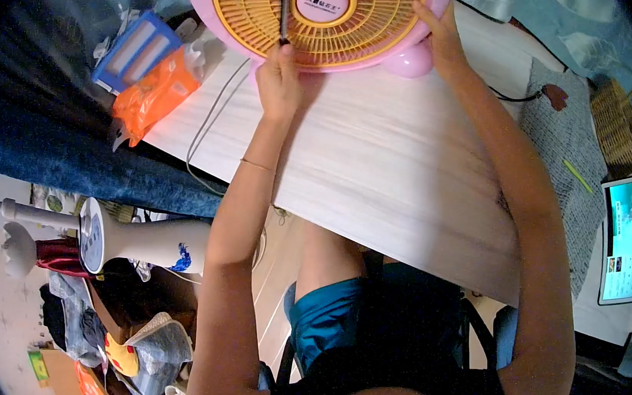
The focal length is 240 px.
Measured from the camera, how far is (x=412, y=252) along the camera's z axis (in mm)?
278

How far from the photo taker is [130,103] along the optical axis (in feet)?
1.323

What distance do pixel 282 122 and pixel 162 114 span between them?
0.340 m

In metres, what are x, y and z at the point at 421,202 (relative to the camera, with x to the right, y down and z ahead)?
(0.139, 0.006, 0.289)

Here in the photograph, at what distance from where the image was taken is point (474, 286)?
0.825 feet

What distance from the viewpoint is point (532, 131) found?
24.8cm

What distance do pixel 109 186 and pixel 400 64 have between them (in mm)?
778

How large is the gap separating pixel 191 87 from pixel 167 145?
0.151 m

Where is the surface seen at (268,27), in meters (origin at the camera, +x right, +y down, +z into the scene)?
(-0.063, -0.227, 0.251)

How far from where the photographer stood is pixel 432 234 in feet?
0.907

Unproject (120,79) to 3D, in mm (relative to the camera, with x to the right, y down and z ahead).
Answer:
(-518, -318, 405)

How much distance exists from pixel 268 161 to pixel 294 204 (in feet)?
0.228

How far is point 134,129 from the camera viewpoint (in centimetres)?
41.5

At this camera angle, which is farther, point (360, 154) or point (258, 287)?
point (258, 287)

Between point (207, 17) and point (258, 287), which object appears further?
point (258, 287)

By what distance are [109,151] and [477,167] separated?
0.828m

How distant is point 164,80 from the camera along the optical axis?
14.90 inches

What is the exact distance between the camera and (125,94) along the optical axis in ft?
1.333

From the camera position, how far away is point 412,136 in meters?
0.310

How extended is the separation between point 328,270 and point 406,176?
32.3 cm
